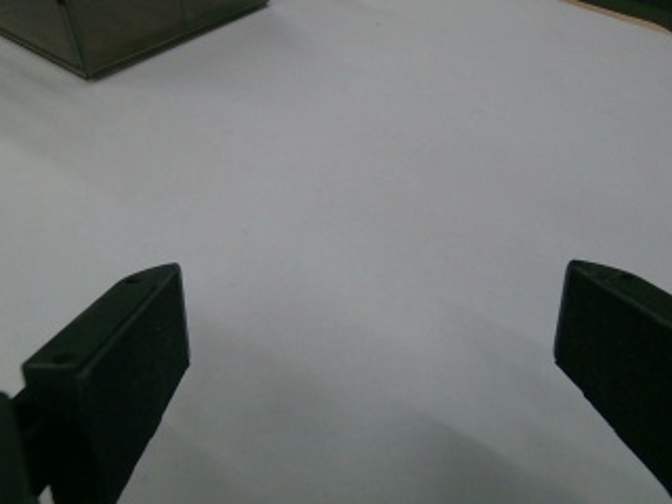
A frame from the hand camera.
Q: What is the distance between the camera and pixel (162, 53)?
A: 8.9 inches
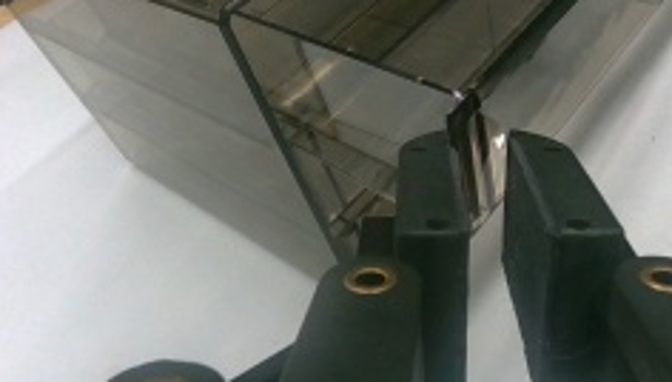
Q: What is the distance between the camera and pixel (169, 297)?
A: 8.4 inches
